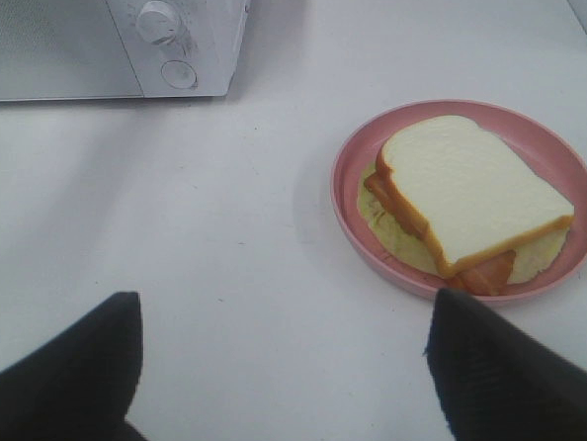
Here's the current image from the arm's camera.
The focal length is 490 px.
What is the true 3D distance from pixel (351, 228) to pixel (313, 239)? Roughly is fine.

0.04 m

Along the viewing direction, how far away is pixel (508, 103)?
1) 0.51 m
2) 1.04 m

1

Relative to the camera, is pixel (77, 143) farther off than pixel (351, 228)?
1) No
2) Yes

2

